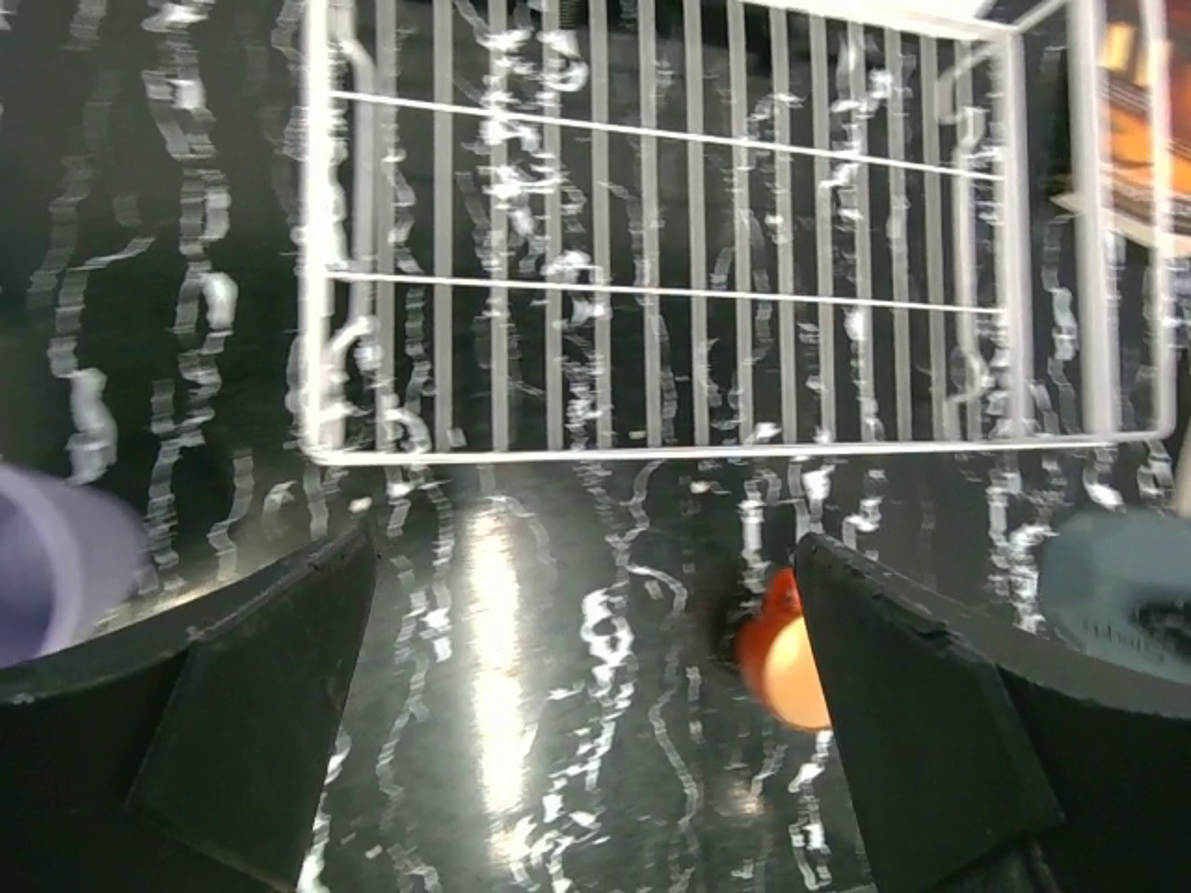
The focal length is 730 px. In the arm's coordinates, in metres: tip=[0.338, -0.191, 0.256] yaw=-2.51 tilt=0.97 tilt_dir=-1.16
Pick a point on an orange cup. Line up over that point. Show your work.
Orange cup: at (775, 659)
Spot straight below the gripper: (447, 519)
Gap right in the picture ≈ 0.163 m
Gap up in the picture ≈ -0.070 m
Picture right, in the arm's axes = (cos(yaw), sin(yaw)) = (cos(-2.51), sin(-2.51)) = (-0.807, -0.590)
Picture up, in the arm's axes = (-sin(yaw), cos(yaw)) = (0.590, -0.807)
Move = gap right × picture right + gap up × picture up = 0.163 × (-0.807, -0.590) + (-0.070) × (0.590, -0.807) = (-0.173, -0.040) m
Target = tip + move = (0.338, -0.191) + (-0.173, -0.040) = (0.165, -0.231) m
Distance to move = √((-0.173)² + (-0.040)²) = 0.178 m
Already lined up (within 0.02 m)? 0.178 ≥ 0.02, so no
